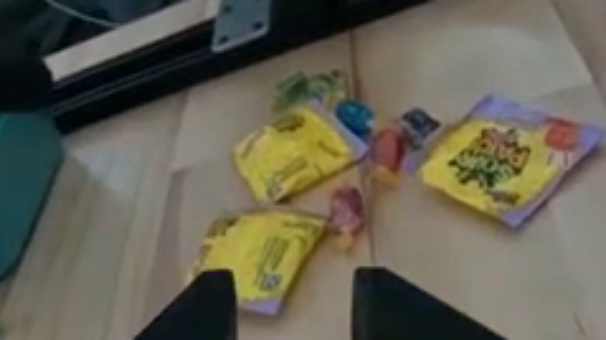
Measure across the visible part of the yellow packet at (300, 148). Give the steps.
True size: about 7.1 cm
Endpoints: (247, 181), (340, 125)
Size in pixels = sqrt((340 - 247)^2 + (181 - 125)^2) = 109 px
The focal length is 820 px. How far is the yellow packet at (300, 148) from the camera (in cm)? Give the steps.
Depth = focal length * true size / size in pixels = 820 * 7.1 / 109 = 53.4 cm
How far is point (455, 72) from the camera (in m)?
0.54
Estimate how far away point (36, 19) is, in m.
3.44
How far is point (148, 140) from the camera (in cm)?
64.8
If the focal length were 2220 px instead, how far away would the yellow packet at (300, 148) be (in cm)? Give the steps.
Depth = focal length * true size / size in pixels = 2220 * 7.1 / 109 = 144.6 cm
